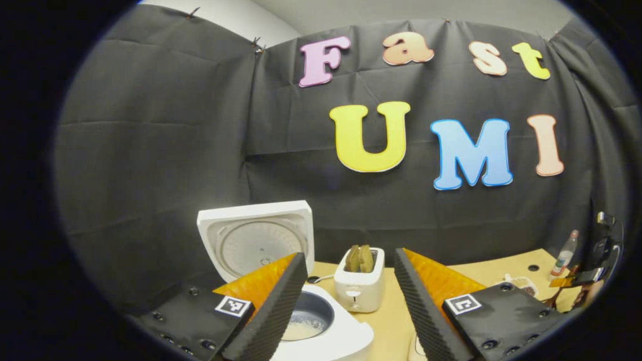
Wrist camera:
- camera proximity the white toaster near (359, 283) vs the spot at (385, 298): the white toaster near (359, 283)
- distance camera to the spot at (328, 70): 872mm
- depth to the spot at (411, 48): 678mm
